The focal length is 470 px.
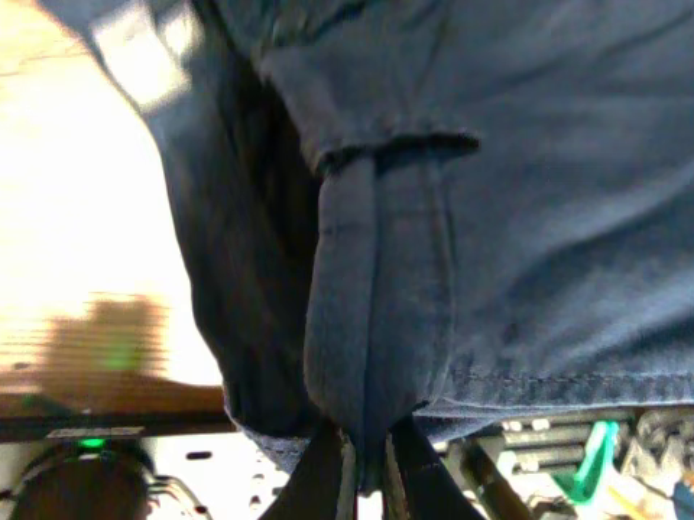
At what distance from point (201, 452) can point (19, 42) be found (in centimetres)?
22.4

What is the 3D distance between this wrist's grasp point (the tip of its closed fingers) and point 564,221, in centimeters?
16.8

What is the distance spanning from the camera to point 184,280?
267 mm

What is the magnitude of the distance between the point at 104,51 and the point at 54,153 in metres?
0.055

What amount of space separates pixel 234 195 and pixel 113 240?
2.81 inches

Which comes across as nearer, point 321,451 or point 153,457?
point 321,451

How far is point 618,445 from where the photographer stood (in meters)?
0.390

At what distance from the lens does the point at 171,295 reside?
0.879 feet

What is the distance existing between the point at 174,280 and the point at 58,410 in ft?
0.330

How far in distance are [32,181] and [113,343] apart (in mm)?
94

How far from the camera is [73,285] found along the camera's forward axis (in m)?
0.253

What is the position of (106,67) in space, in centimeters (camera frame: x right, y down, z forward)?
(-11.3, -9.1, 22.5)

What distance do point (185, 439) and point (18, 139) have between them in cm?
17.5

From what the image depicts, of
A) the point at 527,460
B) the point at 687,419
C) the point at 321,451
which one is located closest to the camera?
the point at 321,451

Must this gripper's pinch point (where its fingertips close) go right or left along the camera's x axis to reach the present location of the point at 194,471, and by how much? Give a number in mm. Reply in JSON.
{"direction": "left", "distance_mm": 90}

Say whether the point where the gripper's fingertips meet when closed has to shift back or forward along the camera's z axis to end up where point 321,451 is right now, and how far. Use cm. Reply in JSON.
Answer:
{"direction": "back", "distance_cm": 2.2}

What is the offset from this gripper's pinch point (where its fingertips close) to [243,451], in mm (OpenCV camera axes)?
(-64, 79, 183)

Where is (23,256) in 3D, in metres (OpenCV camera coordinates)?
(-0.162, -0.002, 0.242)

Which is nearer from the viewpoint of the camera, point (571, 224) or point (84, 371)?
point (571, 224)

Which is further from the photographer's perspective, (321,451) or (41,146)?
(41,146)

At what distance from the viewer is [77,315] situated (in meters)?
0.258

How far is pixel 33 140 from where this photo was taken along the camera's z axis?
22.7cm

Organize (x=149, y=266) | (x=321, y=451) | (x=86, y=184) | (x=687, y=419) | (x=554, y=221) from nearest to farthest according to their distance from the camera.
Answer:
(x=321, y=451), (x=554, y=221), (x=86, y=184), (x=149, y=266), (x=687, y=419)

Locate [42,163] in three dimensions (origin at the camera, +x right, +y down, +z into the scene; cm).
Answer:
(-14.6, -4.6, 23.1)

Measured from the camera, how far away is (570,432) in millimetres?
370

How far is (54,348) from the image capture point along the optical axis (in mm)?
261

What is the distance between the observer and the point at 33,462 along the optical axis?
0.247 m
